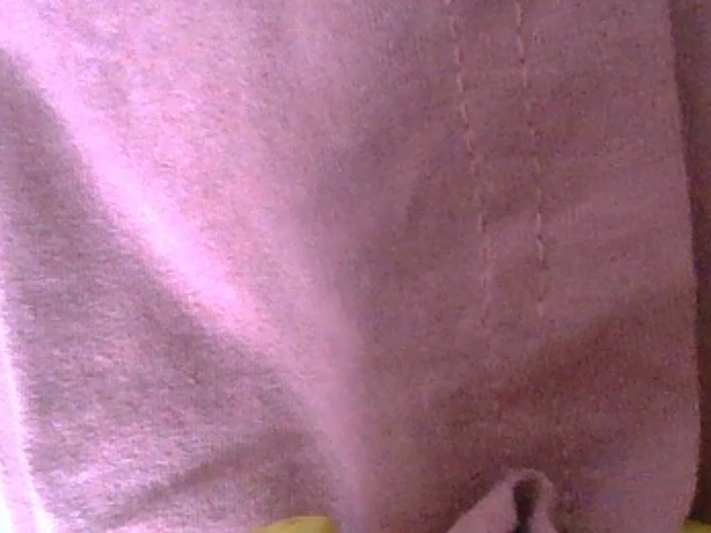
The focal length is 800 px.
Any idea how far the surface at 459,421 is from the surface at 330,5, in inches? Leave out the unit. 2
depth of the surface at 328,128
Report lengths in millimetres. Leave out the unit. 102
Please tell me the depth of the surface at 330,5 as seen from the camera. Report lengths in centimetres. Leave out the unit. 10
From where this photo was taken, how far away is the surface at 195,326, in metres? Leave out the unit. 0.12
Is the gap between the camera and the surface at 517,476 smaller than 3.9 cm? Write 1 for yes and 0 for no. 0
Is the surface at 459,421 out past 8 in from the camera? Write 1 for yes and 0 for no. 0
